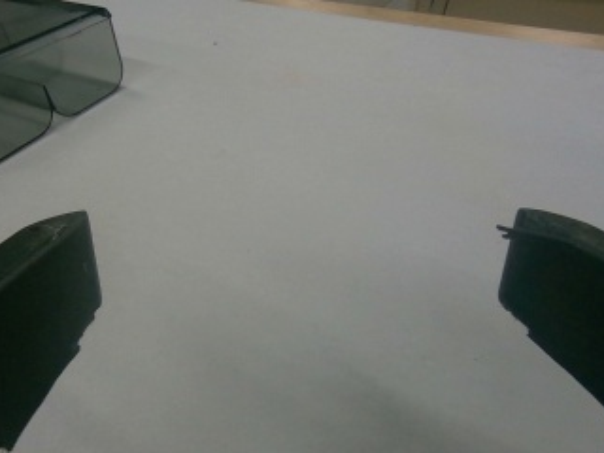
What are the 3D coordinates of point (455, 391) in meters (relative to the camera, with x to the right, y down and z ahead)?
(0.046, 0.050, 0.127)

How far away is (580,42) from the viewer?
36.9cm

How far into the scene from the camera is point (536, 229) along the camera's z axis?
0.080m

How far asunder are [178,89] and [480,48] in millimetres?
225

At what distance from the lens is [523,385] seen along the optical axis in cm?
12.9

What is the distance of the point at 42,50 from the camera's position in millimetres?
215

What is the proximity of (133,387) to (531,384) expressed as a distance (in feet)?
0.403

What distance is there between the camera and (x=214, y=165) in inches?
8.34

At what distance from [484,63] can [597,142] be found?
0.106 meters

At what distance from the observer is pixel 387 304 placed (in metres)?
0.150

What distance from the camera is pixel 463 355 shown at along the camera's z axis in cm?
13.6

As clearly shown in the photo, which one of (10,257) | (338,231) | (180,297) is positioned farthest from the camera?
(338,231)

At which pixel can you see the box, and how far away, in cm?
[2, 85], 20.2 cm

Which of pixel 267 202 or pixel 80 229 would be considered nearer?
pixel 80 229

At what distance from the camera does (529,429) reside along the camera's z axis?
0.392 ft

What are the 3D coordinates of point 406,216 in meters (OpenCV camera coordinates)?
(0.046, -0.005, 0.185)

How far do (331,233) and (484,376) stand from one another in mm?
77

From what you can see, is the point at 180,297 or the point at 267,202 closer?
the point at 180,297
